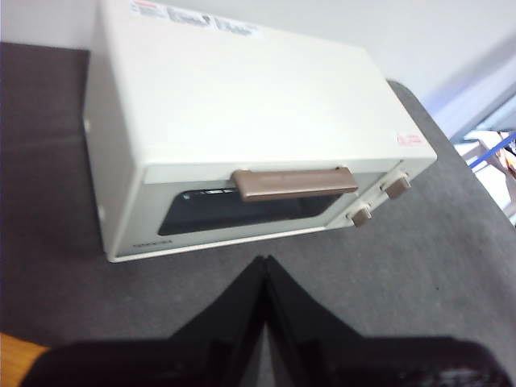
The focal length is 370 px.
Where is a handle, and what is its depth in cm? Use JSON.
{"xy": [256, 185], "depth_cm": 31.2}
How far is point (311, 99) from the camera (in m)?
0.405
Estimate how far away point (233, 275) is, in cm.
47.6
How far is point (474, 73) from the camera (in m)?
1.194
